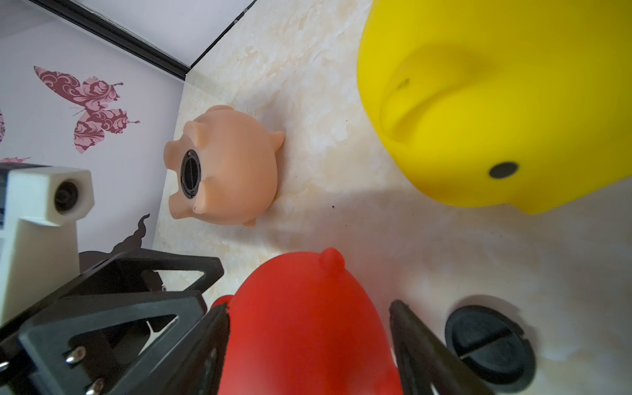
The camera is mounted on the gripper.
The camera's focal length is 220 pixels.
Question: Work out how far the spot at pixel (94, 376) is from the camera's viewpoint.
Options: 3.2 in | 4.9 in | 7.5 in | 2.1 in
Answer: 4.9 in

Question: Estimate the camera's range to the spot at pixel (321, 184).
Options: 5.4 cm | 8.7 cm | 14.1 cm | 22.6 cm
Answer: 22.6 cm

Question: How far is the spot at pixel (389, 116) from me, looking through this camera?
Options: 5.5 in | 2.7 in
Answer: 2.7 in

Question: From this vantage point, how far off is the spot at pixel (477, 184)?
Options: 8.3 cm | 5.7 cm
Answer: 8.3 cm

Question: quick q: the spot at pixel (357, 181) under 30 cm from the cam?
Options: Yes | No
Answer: Yes

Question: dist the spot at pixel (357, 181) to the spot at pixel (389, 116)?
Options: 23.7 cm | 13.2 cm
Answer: 13.2 cm

